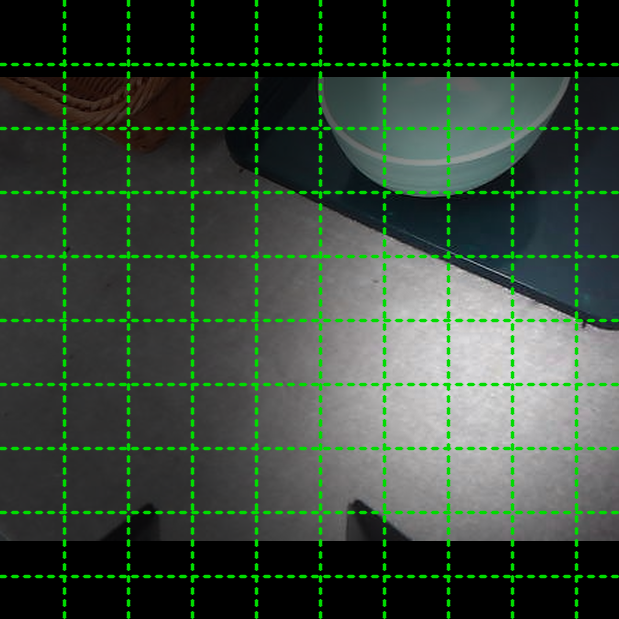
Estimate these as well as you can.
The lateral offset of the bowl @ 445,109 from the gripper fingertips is 113 millimeters right.
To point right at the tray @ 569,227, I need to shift 162 millimeters right and 27 millimeters up.
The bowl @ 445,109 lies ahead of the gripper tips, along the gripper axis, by 288 millimeters.
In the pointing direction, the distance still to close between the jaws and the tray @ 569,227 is 219 millimeters.
